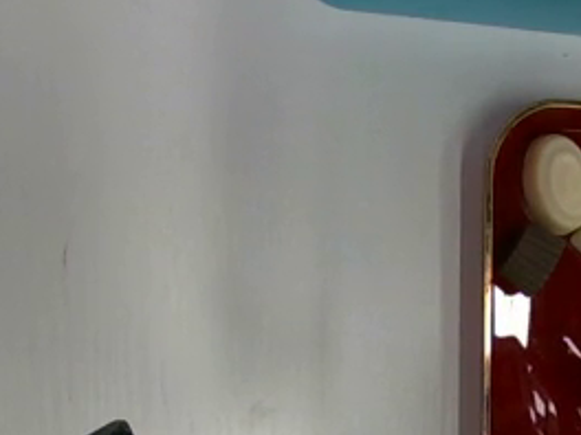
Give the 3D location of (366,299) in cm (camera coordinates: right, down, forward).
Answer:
(2.8, 3.1, 32.2)

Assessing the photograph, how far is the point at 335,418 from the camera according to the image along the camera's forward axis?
1.039 ft

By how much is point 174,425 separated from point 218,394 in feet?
0.061

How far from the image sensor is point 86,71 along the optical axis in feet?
1.020

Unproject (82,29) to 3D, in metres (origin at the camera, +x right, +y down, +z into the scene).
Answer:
(-0.067, -0.061, 0.311)

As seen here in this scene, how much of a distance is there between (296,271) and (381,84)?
3.00 inches

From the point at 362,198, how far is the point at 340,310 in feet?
0.139

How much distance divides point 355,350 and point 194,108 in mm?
103

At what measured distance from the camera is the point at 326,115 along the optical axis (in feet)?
1.063

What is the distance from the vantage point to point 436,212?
32.9 centimetres

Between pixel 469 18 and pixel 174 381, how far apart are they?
17.2 centimetres

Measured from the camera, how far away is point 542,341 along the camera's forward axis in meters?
0.330

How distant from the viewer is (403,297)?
32.4 centimetres

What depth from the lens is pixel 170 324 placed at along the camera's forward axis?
309 millimetres

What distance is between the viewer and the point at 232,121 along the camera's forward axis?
1.042 feet

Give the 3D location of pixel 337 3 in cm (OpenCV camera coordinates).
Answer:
(1.8, -7.5, 32.1)

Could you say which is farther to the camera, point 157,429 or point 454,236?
point 454,236

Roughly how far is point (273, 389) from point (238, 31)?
0.418 feet

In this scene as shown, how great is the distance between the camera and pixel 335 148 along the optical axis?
32.4 cm
